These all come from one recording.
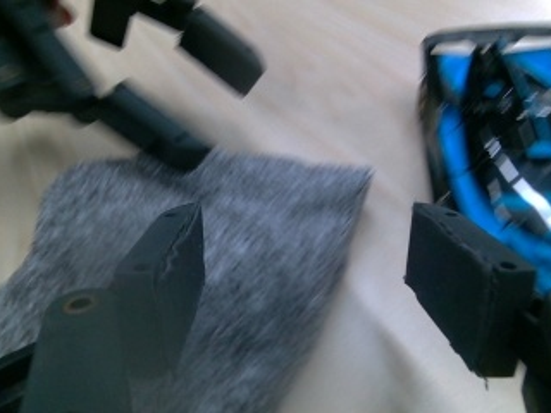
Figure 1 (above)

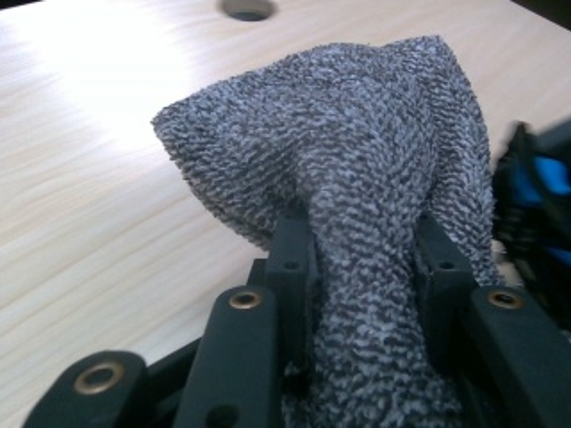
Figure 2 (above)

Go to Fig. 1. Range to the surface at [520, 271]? 6.2 cm
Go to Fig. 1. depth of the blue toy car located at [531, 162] 13.1 cm
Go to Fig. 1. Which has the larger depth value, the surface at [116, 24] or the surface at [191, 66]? the surface at [191, 66]
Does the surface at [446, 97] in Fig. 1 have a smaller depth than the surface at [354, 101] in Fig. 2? no
